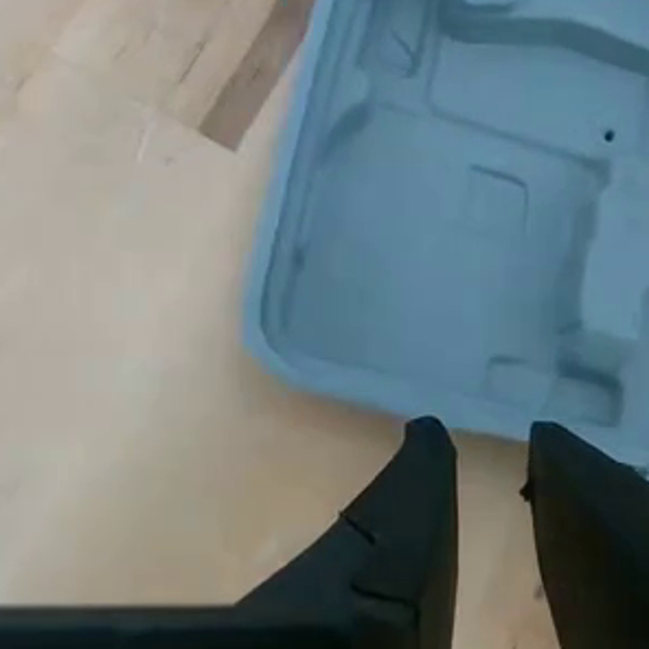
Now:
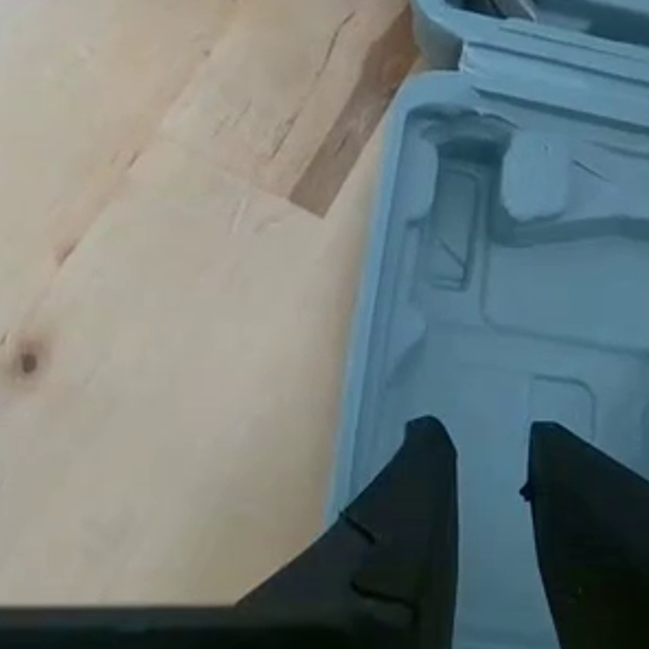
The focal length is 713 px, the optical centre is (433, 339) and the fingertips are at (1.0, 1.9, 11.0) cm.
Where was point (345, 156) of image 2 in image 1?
[259, 86]
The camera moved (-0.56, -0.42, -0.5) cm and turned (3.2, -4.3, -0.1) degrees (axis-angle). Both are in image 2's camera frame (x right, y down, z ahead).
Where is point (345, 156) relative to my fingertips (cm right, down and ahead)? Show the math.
Match in image 1: (259, 86)
Lens distortion: small
Without the rotation = (259, 86) rotated by (-3.2, 4.3, 0.1) degrees = (318, 133)
Parallax in x = 318 - 345 = -27 px
Pixels from centre = 318 - 433 = -115 px
Depth = (focal length * move right - pixels from centre * move ahead) / parallax = (713 * (-0.56) - (-115) * (-0.5)) / (-27) = (-399.28 - 57.5) / (-27) = -456.78 / (-27) = 16.9 cm
Right of the camera = (x - centre x) * depth / focal length = (345 - 433) * 16.9 / 713 = -2.1 cm
Down from the camera = (y - centre y) * depth / focal length = (156 - 339) * 16.9 / 713 = -4.3 cm
From the fingertips = (right, down, depth) - fingertips = (-2.1, -4.3, 16.9) - (1.0, 1.9, 11.0) = (-3.1, -6.2, 5.9) cm
Between the fingers? no
